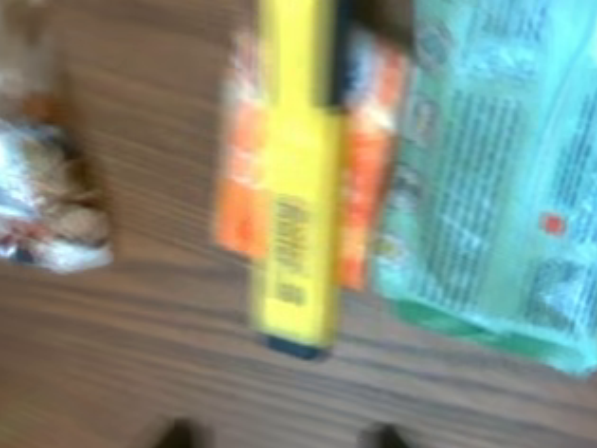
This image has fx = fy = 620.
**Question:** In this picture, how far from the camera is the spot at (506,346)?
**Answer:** Approximately 7.2 inches

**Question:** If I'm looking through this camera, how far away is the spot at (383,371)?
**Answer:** Approximately 9.1 inches

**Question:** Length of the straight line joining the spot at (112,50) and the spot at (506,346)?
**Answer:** Approximately 6.6 inches

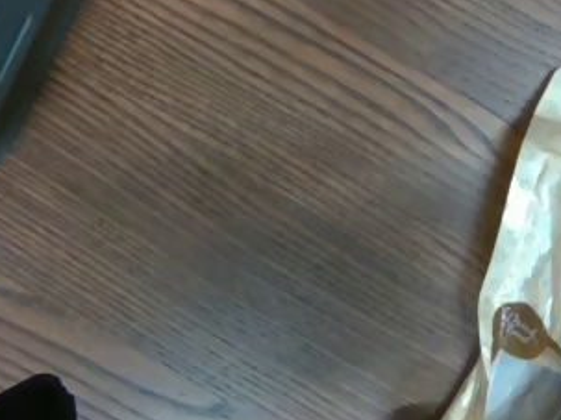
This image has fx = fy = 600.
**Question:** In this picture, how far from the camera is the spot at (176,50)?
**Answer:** Approximately 9.9 inches

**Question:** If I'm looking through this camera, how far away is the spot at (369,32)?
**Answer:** Approximately 9.3 inches

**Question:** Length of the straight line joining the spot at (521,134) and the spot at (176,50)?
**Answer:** Approximately 5.6 inches

